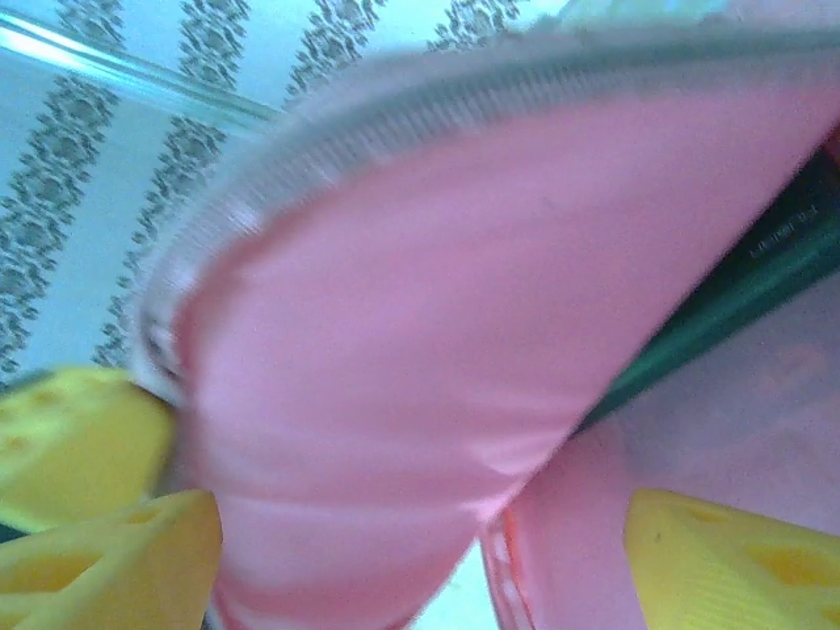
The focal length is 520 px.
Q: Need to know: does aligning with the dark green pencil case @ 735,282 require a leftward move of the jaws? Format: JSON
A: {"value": false}
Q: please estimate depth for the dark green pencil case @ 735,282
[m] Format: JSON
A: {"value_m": 0.18}
